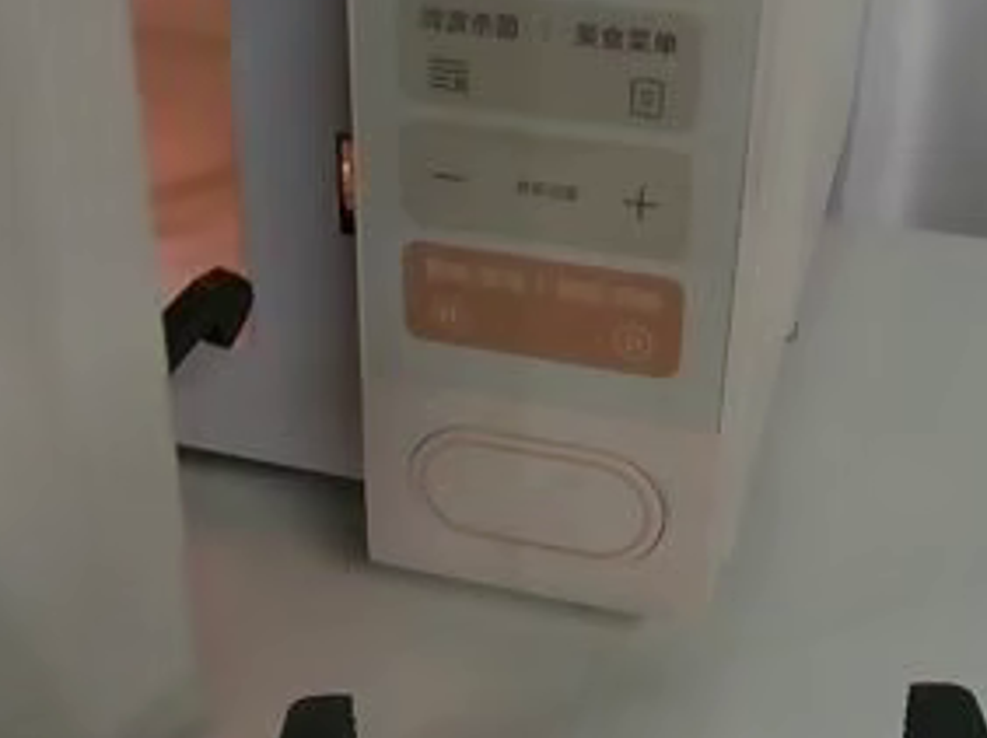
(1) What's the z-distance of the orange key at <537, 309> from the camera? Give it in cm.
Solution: 28.1 cm
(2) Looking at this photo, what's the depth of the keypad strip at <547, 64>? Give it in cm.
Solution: 25.7 cm
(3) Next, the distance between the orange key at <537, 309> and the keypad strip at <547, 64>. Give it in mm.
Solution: 52 mm
